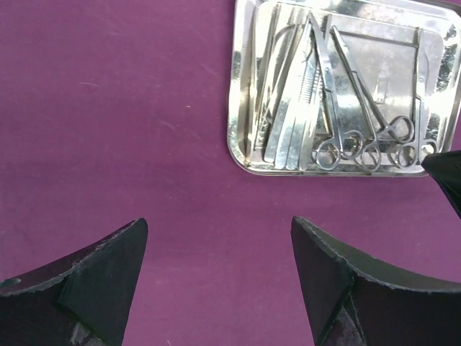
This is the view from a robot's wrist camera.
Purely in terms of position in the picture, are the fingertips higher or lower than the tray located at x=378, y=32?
Lower
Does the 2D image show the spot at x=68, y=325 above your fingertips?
No
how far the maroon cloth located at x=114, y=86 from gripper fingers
About 13.6 centimeters
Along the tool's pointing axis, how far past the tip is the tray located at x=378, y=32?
About 18.7 centimeters
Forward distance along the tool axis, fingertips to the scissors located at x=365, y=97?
About 15.1 centimeters
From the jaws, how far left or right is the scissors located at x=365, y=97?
13.4 centimeters to the right
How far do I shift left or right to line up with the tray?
14.2 centimeters to the right
